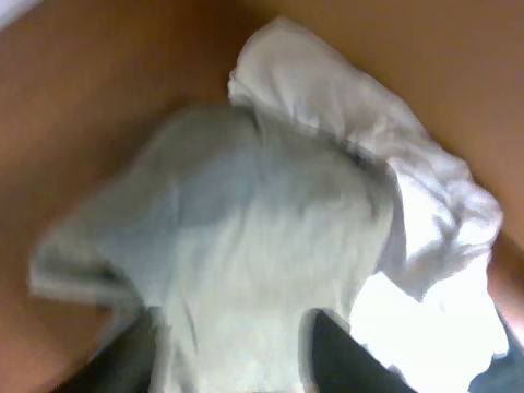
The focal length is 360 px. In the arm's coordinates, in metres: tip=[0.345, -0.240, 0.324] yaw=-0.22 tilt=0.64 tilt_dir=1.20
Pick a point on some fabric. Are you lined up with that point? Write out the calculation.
Fabric: pixel (295, 80)
Where the gripper would land if lowered straight down: (203, 280)
Error right in the image ≈ 0.110 m
Error up in the image ≈ 0.247 m
Image right, in the arm's axes = (cos(yaw), sin(yaw)) = (cos(-0.22), sin(-0.22)) = (0.976, -0.218)
Image up, in the arm's axes = (-sin(yaw), cos(yaw)) = (0.218, 0.976)
Move = error right * image right + error up * image up = 0.110 * (0.976, -0.218) + 0.247 * (0.218, 0.976) = (0.161, 0.217) m
Target = tip + move = (0.345, -0.240) + (0.161, 0.217) = (0.506, -0.023) m
Length of the move = sqrt(0.161^2 + 0.217^2) = 0.270 m
Lined up (within 0.02 m)? 0.270 >= 0.02, so no
